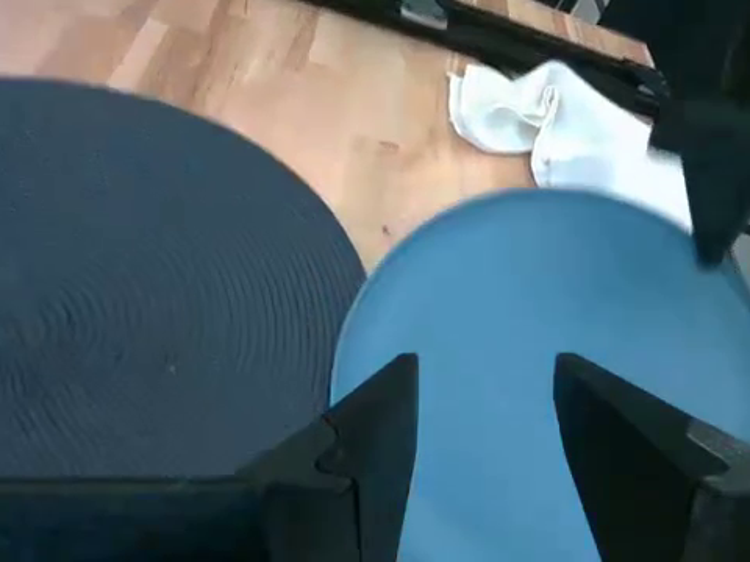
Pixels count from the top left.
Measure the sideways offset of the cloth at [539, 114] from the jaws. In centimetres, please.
8.8 centimetres right
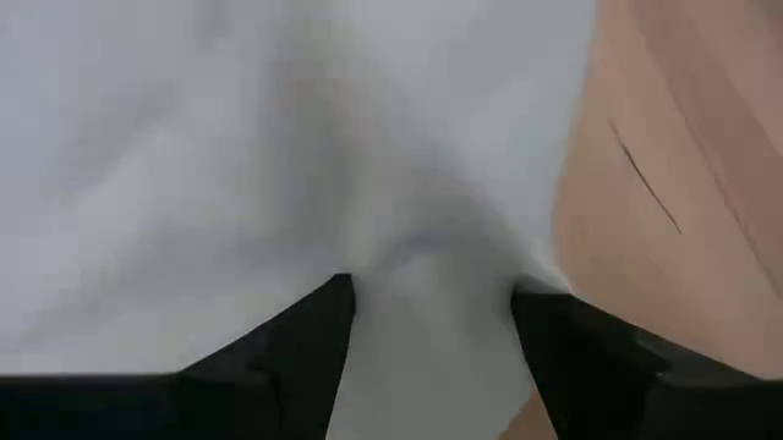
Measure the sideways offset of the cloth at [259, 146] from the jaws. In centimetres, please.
5.0 centimetres left
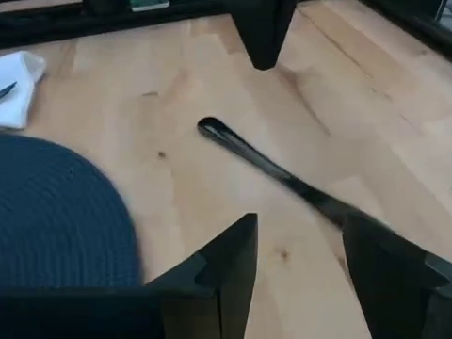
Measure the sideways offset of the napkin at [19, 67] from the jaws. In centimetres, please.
27.0 centimetres left
